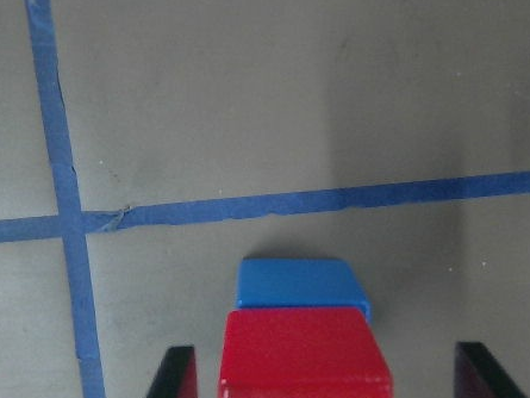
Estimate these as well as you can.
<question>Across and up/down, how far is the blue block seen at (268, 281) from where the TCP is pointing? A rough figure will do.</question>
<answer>Getting the TCP in line with the blue block seen at (268, 281) takes 2 cm left and 1 cm up.</answer>
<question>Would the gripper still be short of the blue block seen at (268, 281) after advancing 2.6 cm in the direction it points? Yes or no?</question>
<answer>yes</answer>
